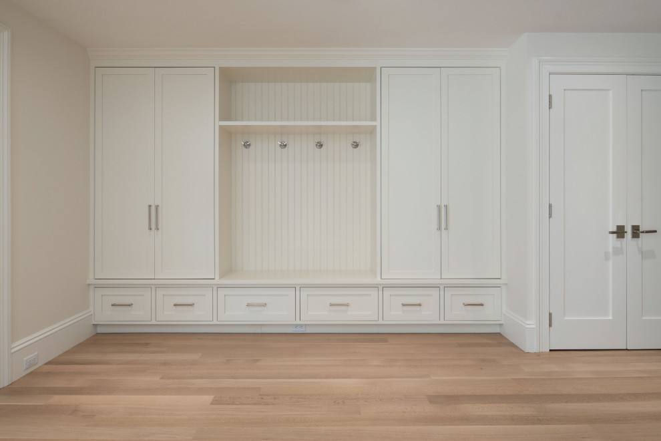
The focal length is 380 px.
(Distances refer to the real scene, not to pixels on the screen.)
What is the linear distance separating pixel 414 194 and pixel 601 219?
4.75 ft

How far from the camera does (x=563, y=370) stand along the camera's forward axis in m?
2.65

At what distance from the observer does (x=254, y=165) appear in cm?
385

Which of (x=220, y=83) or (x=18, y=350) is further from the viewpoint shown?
(x=220, y=83)

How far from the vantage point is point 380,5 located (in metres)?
2.63

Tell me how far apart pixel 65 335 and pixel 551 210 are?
12.9 ft

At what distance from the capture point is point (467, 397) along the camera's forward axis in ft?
7.42

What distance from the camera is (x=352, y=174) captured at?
3.88 meters

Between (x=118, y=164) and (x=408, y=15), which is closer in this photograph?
(x=408, y=15)

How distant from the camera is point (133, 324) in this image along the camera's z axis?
3395 millimetres

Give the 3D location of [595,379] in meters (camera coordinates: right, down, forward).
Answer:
(1.74, 1.04, 2.51)

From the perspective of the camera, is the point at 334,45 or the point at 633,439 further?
the point at 334,45

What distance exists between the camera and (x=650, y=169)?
9.81ft

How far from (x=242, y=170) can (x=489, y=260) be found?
2.49m

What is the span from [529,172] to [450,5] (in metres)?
1.38

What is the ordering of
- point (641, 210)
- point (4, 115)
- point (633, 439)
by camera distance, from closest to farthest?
point (633, 439) < point (4, 115) < point (641, 210)

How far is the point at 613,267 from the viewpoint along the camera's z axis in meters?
3.00

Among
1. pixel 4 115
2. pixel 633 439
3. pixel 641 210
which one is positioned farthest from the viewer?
pixel 641 210

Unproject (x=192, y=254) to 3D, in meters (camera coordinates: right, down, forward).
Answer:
(-1.22, 0.30, 3.38)

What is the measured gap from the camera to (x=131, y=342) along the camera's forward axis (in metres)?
3.22

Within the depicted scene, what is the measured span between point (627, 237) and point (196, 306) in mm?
3585

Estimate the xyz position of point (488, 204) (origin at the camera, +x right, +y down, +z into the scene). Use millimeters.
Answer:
(1396, -139, 3385)

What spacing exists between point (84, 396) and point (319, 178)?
8.38 ft
